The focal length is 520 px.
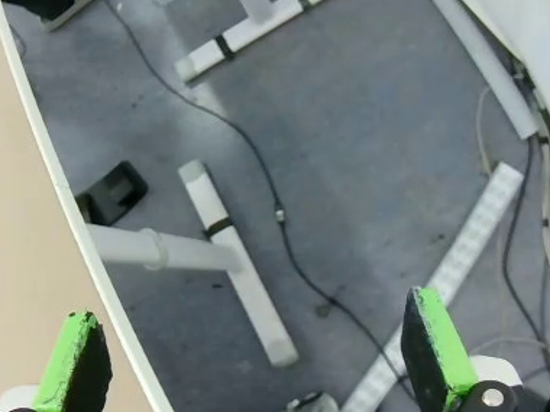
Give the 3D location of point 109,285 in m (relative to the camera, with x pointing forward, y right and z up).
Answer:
(0.313, -0.102, -0.050)

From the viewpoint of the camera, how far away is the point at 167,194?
1.346 m

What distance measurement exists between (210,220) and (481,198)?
66.0 cm

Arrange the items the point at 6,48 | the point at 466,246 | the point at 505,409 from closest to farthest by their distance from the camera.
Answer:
the point at 505,409 → the point at 6,48 → the point at 466,246

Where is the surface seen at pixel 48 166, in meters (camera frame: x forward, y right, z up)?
(0.330, -0.151, 0.026)

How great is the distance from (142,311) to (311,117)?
2.148ft

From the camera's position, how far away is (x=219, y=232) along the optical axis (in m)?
1.278

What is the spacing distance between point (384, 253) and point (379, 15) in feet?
2.091

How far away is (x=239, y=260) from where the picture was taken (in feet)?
4.082

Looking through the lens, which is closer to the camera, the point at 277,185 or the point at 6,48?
the point at 6,48

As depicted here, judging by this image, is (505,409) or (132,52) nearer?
(505,409)

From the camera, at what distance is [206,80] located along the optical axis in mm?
1388

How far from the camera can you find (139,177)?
4.456ft

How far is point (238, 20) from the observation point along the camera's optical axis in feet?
4.626

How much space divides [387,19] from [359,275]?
679 mm

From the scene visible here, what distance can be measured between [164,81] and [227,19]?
0.253 metres

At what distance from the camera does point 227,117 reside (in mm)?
1358

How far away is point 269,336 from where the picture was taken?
1204 millimetres

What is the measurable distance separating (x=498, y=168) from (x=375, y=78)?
15.17 inches

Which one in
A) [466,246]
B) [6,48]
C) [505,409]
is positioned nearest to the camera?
[505,409]

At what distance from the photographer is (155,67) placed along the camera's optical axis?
142.3 centimetres

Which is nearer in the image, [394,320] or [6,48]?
[6,48]

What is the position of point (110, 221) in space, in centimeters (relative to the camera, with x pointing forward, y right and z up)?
(133.2, -42.8, -4.4)
